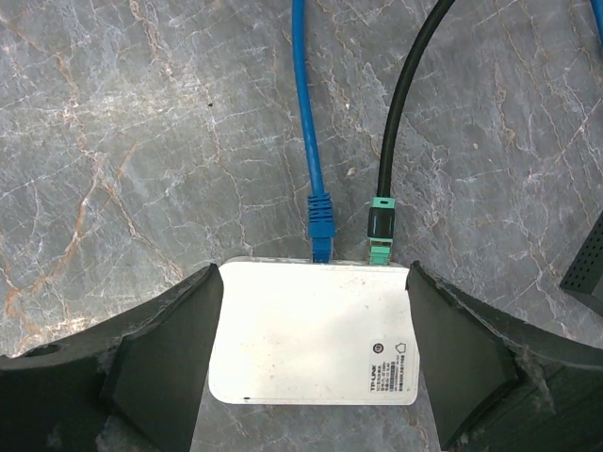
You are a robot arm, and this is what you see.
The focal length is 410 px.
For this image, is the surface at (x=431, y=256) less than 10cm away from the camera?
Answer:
no
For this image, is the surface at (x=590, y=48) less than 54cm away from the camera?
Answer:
yes
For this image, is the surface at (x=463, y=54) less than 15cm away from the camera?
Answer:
no
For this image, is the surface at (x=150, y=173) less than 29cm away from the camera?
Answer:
yes
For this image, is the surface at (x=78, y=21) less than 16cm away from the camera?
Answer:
no
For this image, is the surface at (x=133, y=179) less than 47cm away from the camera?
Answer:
yes
